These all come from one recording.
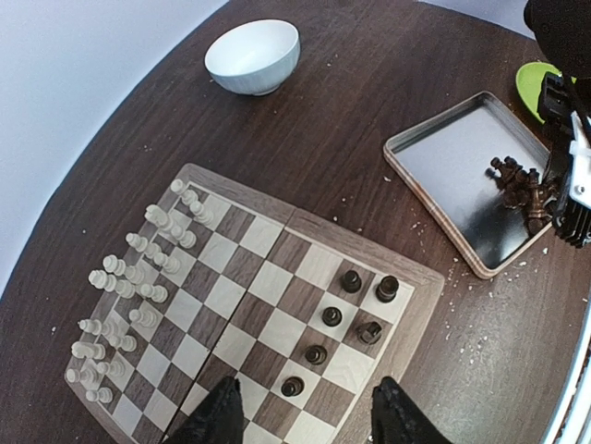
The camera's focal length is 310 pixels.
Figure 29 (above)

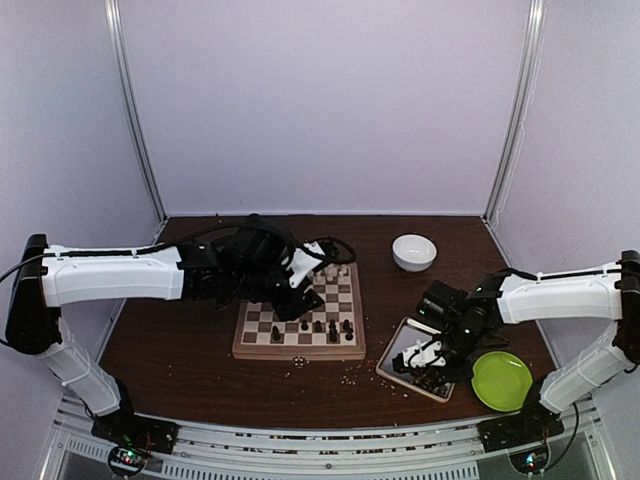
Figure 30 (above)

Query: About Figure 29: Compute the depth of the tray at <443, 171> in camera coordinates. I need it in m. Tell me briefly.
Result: Depth: 0.291m.
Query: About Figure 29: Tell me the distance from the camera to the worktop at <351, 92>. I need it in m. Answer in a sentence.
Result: It's about 0.354m away.
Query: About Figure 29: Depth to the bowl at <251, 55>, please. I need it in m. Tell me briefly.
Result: Maybe 0.371m.
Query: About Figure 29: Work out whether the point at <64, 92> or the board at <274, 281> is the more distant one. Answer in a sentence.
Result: The point at <64, 92>, it's more distant.
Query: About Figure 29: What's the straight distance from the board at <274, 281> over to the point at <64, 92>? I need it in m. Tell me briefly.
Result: About 0.460m.
